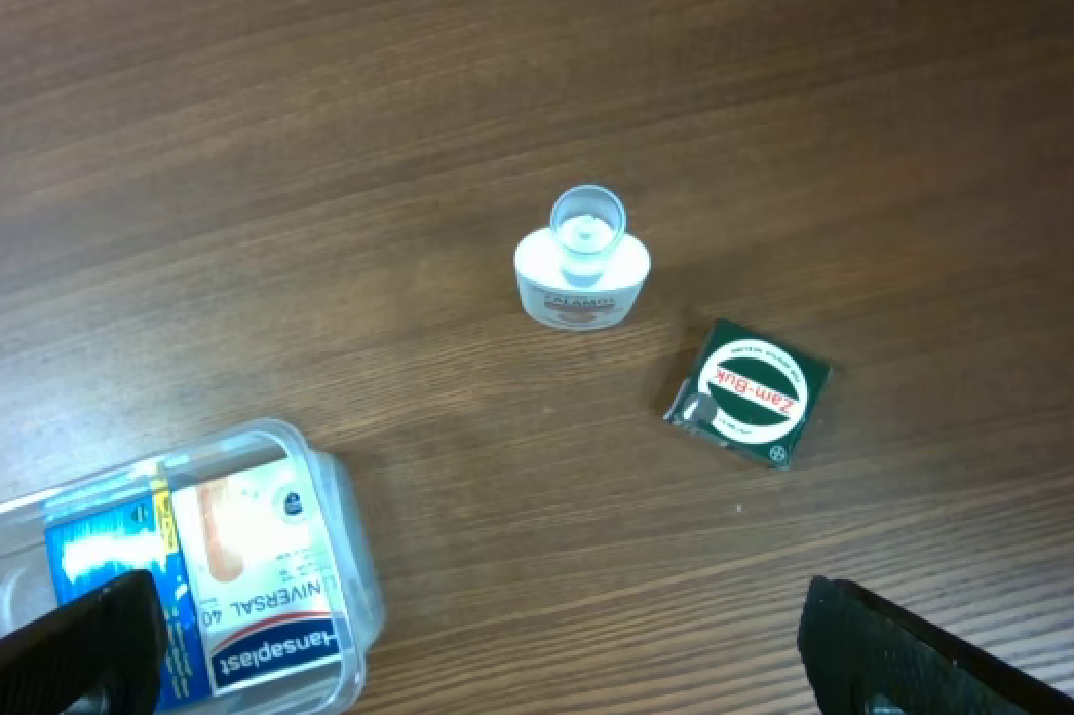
**Which of the dark green square Zam-Buk packet located at [748, 393] or the small white-capped bottle located at [580, 259] could be slid left, as the camera sees it, without getting any closer to the other?**
the small white-capped bottle

**If a tool must reach the small white-capped bottle located at [580, 259] from the side not facing the dark green square Zam-Buk packet located at [748, 393], is that left or right, from the camera's view?**
left

**Trimming the picture strip by strip from its bottom, does the dark green square Zam-Buk packet located at [748, 393] survive longer than the small white-capped bottle located at [580, 259]?**
no

